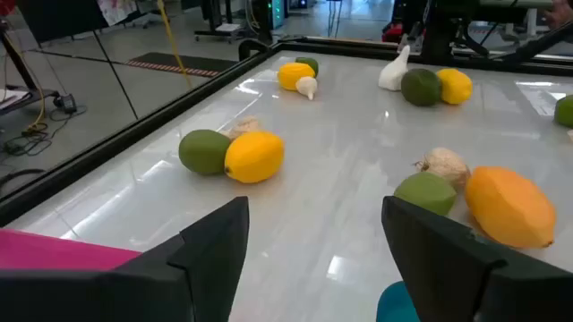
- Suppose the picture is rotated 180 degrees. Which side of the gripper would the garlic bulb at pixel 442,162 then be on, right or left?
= left
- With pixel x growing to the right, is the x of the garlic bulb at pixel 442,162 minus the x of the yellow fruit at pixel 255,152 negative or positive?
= positive
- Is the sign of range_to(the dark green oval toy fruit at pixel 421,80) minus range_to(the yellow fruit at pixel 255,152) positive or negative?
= positive
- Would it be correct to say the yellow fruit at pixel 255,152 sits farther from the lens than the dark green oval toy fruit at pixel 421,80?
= no
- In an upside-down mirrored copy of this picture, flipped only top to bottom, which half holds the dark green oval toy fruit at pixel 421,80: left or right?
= right
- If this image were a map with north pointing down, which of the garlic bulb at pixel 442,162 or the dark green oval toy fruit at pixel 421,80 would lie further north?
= the garlic bulb
